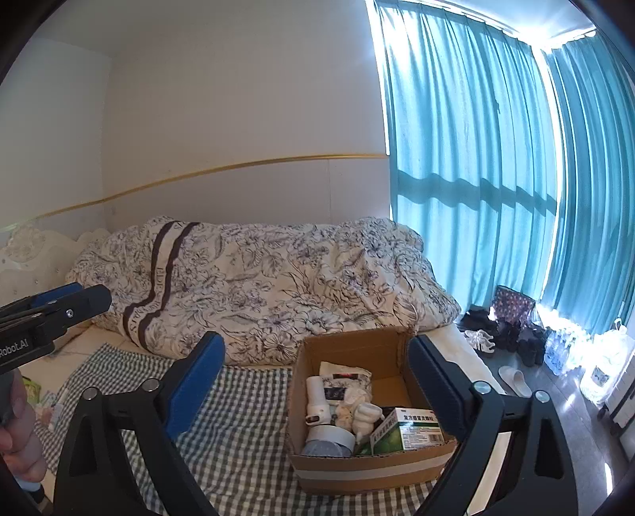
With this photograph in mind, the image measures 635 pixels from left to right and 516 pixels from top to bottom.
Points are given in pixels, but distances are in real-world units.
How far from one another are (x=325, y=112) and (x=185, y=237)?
94.9 cm

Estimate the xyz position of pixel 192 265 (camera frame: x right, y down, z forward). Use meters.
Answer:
(-0.490, -0.004, 0.879)

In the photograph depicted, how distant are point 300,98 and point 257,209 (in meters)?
0.676

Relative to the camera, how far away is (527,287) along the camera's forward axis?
4.817ft

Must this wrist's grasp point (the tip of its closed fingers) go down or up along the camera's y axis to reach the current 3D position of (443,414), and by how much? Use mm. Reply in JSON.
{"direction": "down", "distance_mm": 22}

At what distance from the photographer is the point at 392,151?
1.221 meters

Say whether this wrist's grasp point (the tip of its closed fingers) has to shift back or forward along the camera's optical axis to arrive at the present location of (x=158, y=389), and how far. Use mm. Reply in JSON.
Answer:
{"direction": "back", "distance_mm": 61}

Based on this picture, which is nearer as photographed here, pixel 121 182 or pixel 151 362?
pixel 151 362

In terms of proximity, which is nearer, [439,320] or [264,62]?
[439,320]

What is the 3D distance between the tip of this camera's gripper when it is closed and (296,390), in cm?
28.6

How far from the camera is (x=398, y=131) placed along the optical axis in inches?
47.07

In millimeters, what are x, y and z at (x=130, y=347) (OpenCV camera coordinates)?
(-669, 291, 657)

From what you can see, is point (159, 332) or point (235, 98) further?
point (235, 98)

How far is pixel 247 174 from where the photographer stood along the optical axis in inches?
49.41

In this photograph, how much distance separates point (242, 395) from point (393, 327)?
382 mm

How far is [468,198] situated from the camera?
1.282m

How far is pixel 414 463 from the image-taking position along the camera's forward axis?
215 millimetres

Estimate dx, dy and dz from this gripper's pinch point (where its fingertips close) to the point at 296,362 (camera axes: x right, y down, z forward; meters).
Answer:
(-0.037, 0.132, 0.281)

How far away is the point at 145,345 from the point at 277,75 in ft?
4.743

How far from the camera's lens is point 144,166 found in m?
1.254

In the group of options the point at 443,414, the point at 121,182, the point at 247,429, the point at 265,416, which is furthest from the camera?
the point at 121,182

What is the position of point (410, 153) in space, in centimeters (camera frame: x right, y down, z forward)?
(54.5, -66.1, 124.3)

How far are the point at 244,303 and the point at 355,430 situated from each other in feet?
1.676

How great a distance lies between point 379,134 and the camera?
3.809ft

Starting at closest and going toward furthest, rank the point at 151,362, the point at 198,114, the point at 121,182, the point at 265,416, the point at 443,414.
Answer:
the point at 443,414 → the point at 265,416 → the point at 151,362 → the point at 198,114 → the point at 121,182

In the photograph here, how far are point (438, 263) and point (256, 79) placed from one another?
159.4 cm

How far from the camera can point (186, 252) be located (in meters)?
0.899
